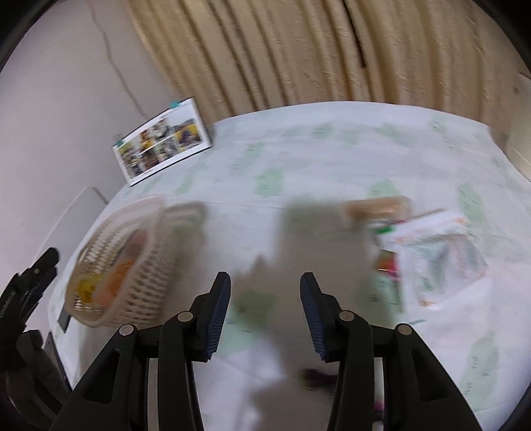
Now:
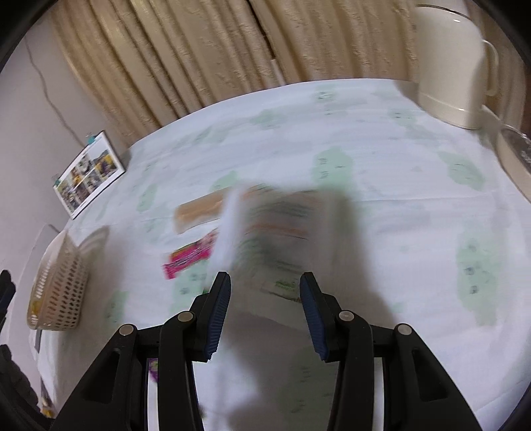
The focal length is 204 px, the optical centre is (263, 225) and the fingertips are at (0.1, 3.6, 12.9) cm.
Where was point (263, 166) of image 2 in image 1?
[417, 183]
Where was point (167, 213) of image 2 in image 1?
[318, 205]
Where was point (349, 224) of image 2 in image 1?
[488, 252]
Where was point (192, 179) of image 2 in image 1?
[338, 176]
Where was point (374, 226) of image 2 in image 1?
[502, 256]
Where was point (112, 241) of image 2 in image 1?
[217, 223]
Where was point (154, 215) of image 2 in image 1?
[294, 204]
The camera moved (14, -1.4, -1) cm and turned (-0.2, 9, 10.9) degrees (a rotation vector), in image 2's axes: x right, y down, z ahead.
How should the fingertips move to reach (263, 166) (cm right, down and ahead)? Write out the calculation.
Match in image 1: (417, 183)
Lens distortion: too large to triangulate
Depth by eye ~ 22.6 cm
Right of the camera ~ -0.1 cm
Down from the camera ~ -6.7 cm
Offset = (right, down, depth) - fingertips = (-0.1, -6.7, 22.6) - (0.1, 3.6, 12.9) = (-0.2, -10.3, 9.7) cm
Would closing now pinch that exact spot? no
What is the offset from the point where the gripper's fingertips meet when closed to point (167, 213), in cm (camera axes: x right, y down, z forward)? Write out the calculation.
Match in image 1: (318, 205)
Lens distortion: too large to triangulate
Depth by eye ~ 23.8 cm
Right of the camera ~ -12.2 cm
Down from the camera ~ -1.5 cm
Offset = (right, down, depth) - fingertips = (-12.2, -1.5, 23.8) - (0.1, 3.6, 12.9) = (-12.3, -5.1, 10.9) cm
Would closing now pinch that exact spot? no
